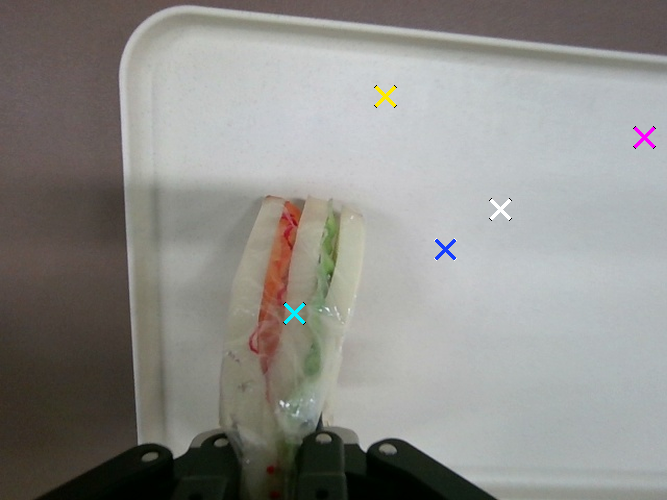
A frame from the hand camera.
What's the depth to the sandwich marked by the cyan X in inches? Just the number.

5.4

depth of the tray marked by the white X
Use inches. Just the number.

8.8

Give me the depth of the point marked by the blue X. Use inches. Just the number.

9.0

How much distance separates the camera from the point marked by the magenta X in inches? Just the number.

8.6

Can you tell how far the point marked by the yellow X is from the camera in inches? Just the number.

8.1

